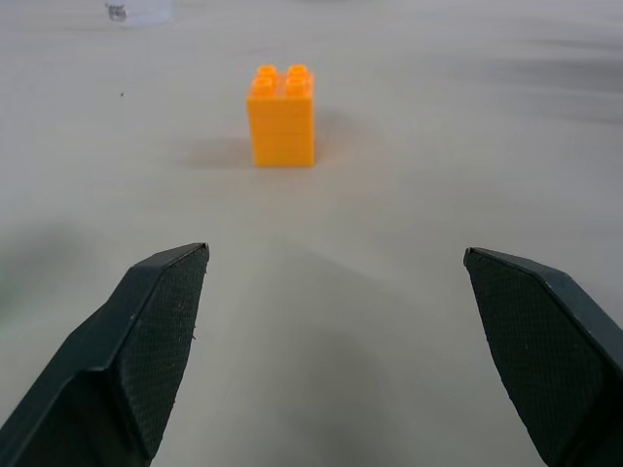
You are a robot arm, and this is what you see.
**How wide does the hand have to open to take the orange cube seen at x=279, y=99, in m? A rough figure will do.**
~0.03 meters.

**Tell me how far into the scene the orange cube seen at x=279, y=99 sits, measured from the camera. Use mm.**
~191 millimeters.

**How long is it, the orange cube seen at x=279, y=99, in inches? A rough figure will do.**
~2 inches.

